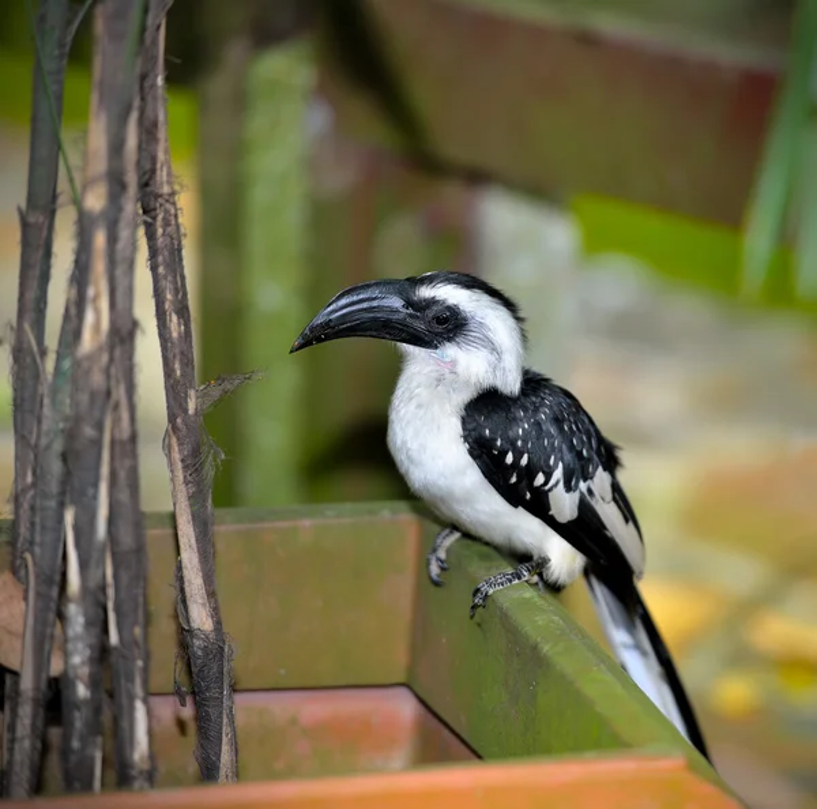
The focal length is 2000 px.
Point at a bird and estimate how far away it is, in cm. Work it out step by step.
Position in the image: (507, 459)
Endpoints: (380, 279), (707, 757)
Apparent size = √((707 - 380)² + (757 - 279)²) = 579 px
Physical size ≈ 37.0 cm
Distance = focal length × physical size / apparent size = 2000 × 37.0 / 579 = 127.8 cm
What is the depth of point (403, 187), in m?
1.587
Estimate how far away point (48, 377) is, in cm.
96.4
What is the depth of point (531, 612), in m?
1.067
